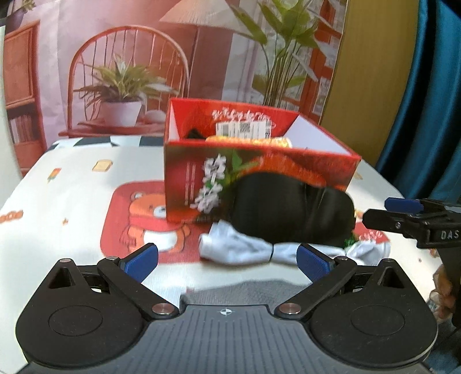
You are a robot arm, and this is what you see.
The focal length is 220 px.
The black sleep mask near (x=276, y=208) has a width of 9 centimeters.
